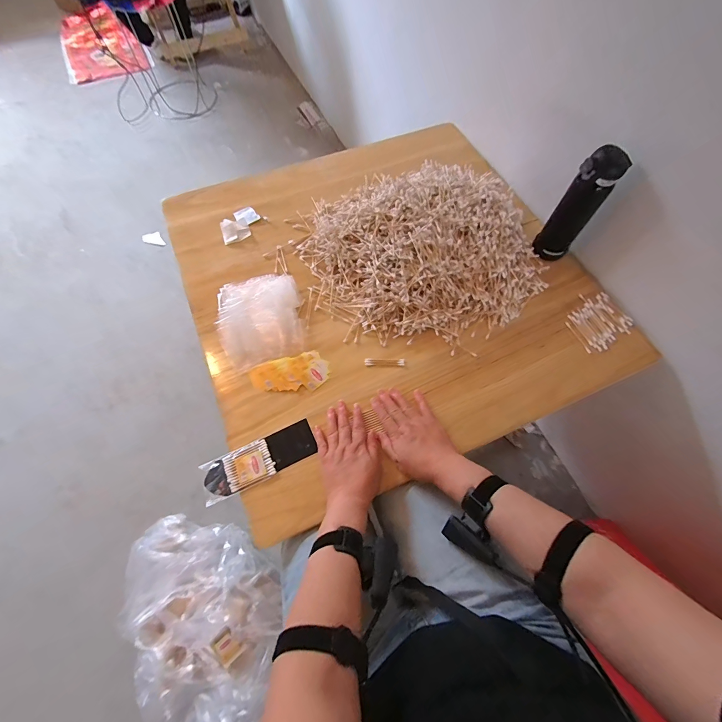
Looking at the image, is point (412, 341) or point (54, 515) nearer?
point (412, 341)

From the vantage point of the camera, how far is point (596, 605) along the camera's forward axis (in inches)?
12.67

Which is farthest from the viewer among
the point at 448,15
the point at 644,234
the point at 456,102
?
the point at 456,102

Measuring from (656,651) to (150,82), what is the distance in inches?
94.16

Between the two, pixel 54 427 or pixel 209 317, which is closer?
pixel 209 317

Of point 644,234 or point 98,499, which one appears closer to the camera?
point 644,234

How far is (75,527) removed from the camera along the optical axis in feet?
3.47

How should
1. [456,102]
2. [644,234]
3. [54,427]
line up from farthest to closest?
[54,427], [456,102], [644,234]

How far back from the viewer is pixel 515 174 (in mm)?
859

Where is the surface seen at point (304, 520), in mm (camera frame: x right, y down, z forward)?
(-85, 243, 520)

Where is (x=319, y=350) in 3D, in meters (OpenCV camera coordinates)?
(-0.078, -0.019, 0.634)

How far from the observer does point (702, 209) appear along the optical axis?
495 millimetres

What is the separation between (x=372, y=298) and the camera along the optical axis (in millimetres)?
649

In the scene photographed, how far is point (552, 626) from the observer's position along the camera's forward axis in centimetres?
39.6

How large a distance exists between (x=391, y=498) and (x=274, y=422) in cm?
23.3

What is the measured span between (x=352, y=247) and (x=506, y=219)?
302mm

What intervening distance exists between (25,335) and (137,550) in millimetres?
896

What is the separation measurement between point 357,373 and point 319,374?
6.9cm

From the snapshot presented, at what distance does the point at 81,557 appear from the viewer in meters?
1.04

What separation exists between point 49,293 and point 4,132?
43.17 inches

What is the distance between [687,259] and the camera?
568 millimetres

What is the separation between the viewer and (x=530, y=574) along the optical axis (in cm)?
38.1

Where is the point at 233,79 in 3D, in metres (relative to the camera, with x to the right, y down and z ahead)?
(-0.681, -1.509, 1.832)
